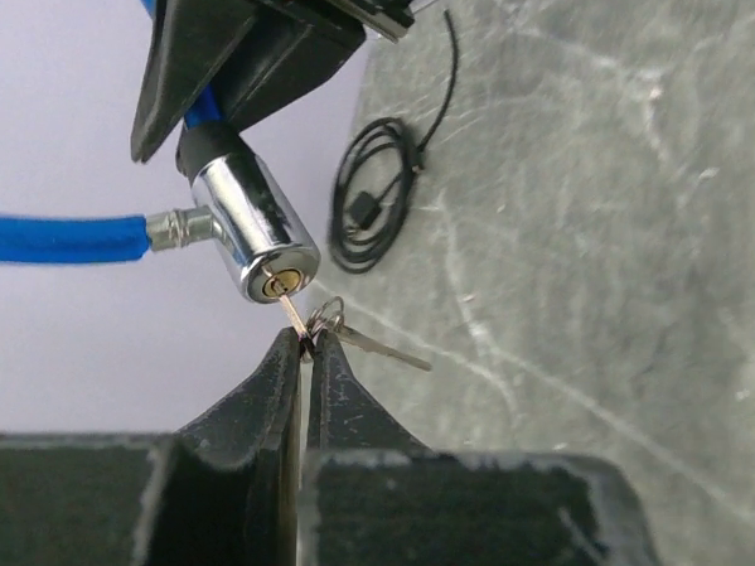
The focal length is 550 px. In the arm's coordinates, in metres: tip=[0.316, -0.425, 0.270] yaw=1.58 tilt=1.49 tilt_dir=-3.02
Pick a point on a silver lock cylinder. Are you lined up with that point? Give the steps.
Silver lock cylinder: pixel (269, 251)
Going straight down, the gripper lands at: (732, 458)
Gap right in the image ≈ 0.004 m
Gap up in the image ≈ 0.020 m
Image right, in the arm's axes = (cos(yaw), sin(yaw)) = (cos(1.58), sin(1.58)) = (-0.009, 1.000)
Image up, in the arm's axes = (-sin(yaw), cos(yaw)) = (-1.000, -0.009)
Move = gap right * image right + gap up * image up = 0.004 * (-0.009, 1.000) + 0.020 * (-1.000, -0.009) = (-0.020, 0.004) m
Target = tip + move = (0.316, -0.425) + (-0.020, 0.004) = (0.296, -0.421) m
Distance to move = sqrt((-0.020)^2 + 0.004^2) = 0.02040 m
Lined up (within 0.02 m)? 0.02040 >= 0.02, so no
